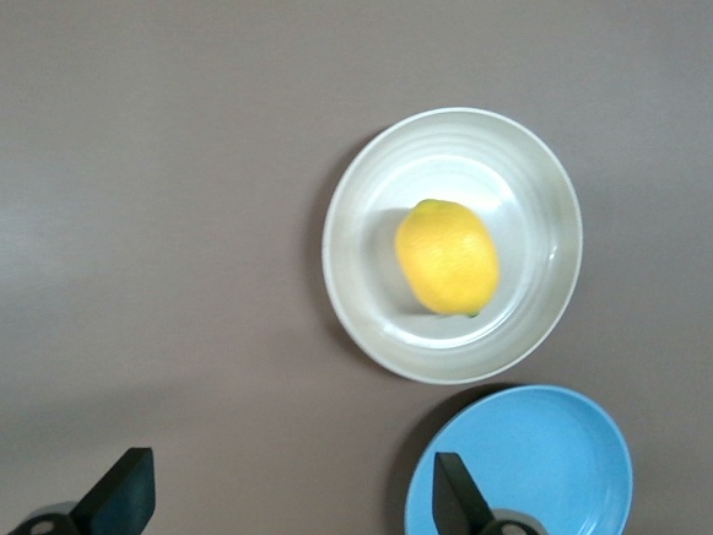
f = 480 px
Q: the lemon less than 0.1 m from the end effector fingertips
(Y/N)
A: N.
